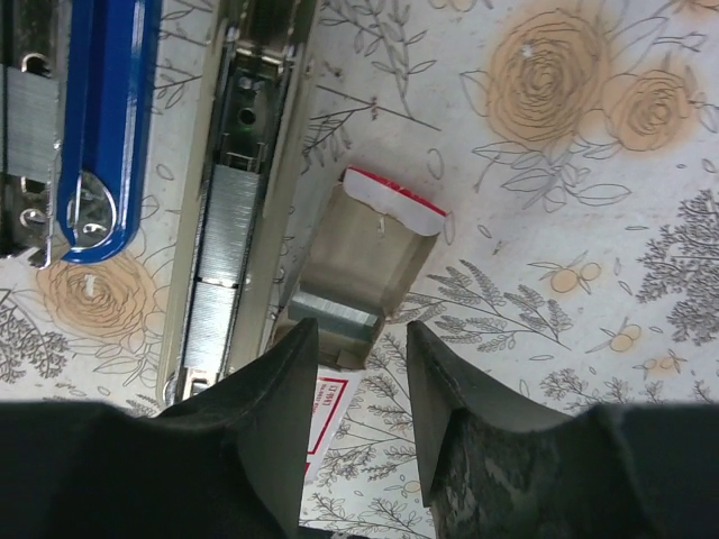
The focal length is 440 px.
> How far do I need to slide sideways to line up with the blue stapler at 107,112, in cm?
7.2 centimetres to the left.
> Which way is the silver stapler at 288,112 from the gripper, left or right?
Left.
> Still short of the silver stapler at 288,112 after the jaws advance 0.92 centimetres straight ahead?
Yep.
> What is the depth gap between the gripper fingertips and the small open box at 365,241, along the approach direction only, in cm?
About 2.8 centimetres.
